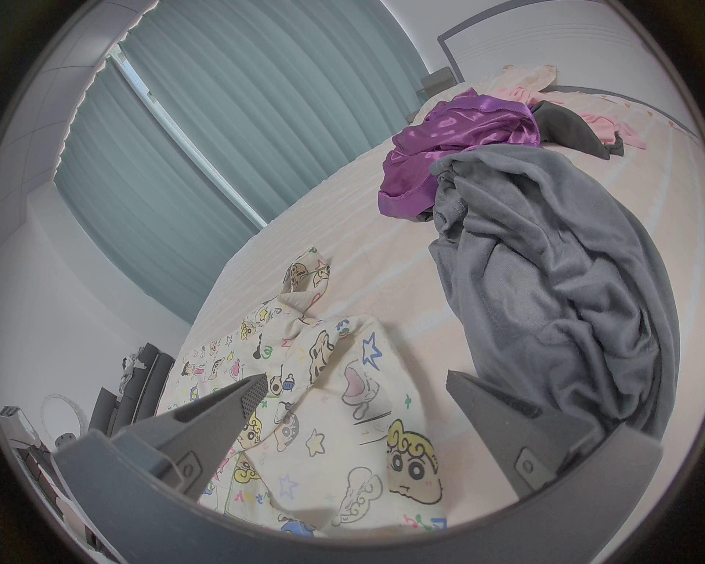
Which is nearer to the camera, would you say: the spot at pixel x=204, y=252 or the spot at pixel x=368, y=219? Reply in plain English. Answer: Of the spot at pixel x=204, y=252 and the spot at pixel x=368, y=219, the lower depth value goes to the spot at pixel x=368, y=219.
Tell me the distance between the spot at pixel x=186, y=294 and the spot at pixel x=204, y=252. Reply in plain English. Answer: Measured in 3D, the distance from the spot at pixel x=186, y=294 to the spot at pixel x=204, y=252 is 0.62 m.
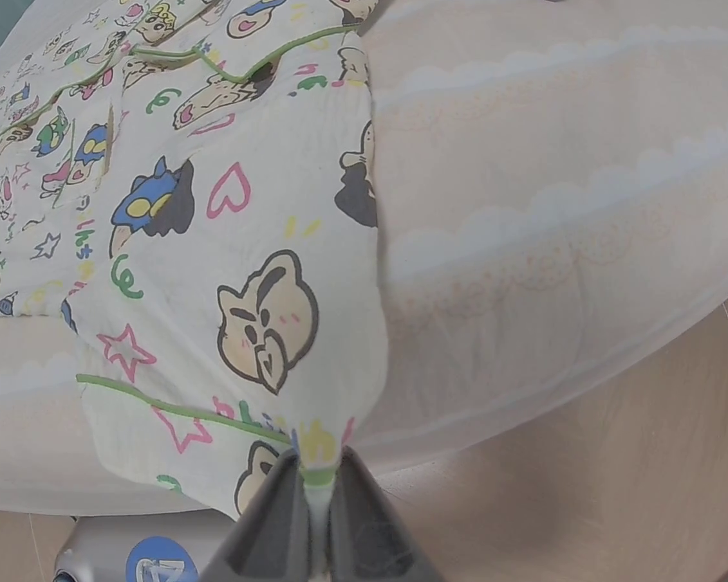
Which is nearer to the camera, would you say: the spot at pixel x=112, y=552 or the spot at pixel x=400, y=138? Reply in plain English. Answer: Of the spot at pixel x=112, y=552 and the spot at pixel x=400, y=138, the lower depth value goes to the spot at pixel x=400, y=138.
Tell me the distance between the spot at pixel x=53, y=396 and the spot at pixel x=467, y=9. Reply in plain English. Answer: Measured in 3D, the distance from the spot at pixel x=53, y=396 to the spot at pixel x=467, y=9 is 0.30 m.
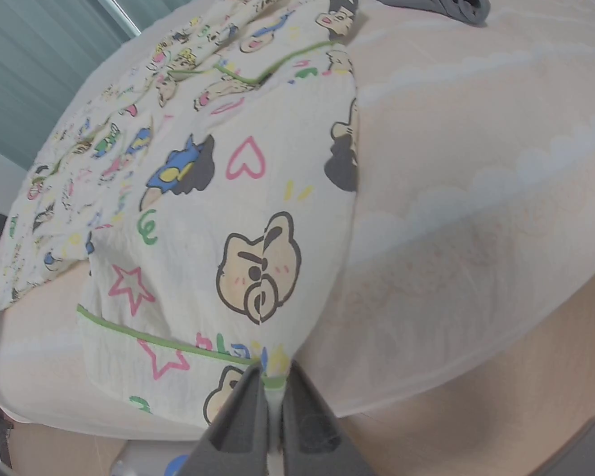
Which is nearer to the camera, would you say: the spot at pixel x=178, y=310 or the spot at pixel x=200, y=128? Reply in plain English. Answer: Of the spot at pixel x=178, y=310 and the spot at pixel x=200, y=128, the lower depth value goes to the spot at pixel x=178, y=310.
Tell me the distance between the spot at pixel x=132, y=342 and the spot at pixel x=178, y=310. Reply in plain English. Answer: Measured in 3D, the distance from the spot at pixel x=132, y=342 to the spot at pixel x=178, y=310 is 0.03 m.
